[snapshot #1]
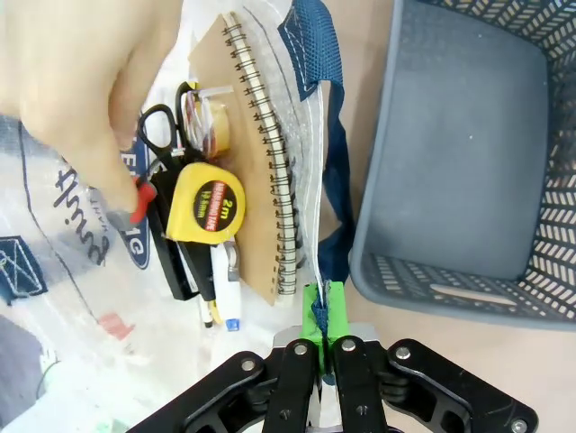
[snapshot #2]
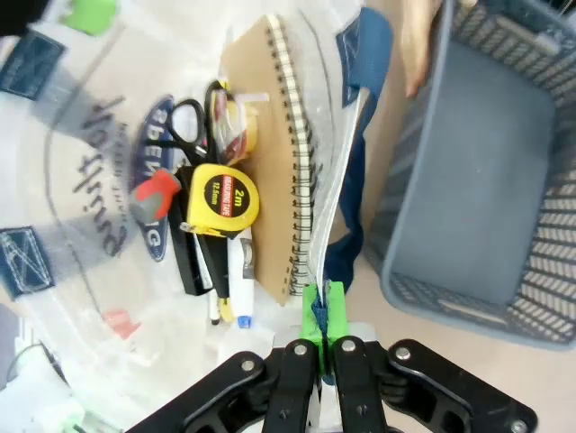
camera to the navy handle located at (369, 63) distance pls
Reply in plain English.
The navy handle located at (369, 63) appears at a camera distance of 15.3 cm.
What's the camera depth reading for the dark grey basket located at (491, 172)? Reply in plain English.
The range from the camera to the dark grey basket located at (491, 172) is 36.3 cm.
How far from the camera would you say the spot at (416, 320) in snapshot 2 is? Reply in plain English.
The spot at (416, 320) in snapshot 2 is at a depth of 36.7 cm.
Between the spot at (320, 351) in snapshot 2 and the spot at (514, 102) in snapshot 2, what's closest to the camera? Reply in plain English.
Between the spot at (320, 351) in snapshot 2 and the spot at (514, 102) in snapshot 2, the one that comes first in depth is the spot at (320, 351) in snapshot 2.
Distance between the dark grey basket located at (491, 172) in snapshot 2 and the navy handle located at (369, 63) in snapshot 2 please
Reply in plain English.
As the crow flies, the dark grey basket located at (491, 172) in snapshot 2 to the navy handle located at (369, 63) in snapshot 2 is 30.5 cm.
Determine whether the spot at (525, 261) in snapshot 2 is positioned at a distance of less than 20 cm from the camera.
No
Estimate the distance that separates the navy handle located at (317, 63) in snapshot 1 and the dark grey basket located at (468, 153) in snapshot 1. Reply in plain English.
The Euclidean distance from the navy handle located at (317, 63) in snapshot 1 to the dark grey basket located at (468, 153) in snapshot 1 measures 29.0 cm.
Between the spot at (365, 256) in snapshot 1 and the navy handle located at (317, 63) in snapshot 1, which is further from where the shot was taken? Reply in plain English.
For the navy handle located at (317, 63) in snapshot 1 versus the spot at (365, 256) in snapshot 1, the deeper object is the spot at (365, 256) in snapshot 1.
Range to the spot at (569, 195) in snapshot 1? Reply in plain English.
In camera coordinates, the spot at (569, 195) in snapshot 1 has a depth of 27.3 cm.
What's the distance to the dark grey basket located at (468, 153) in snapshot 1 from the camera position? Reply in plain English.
From where the picture was taken, the dark grey basket located at (468, 153) in snapshot 1 is about 33.2 cm away.
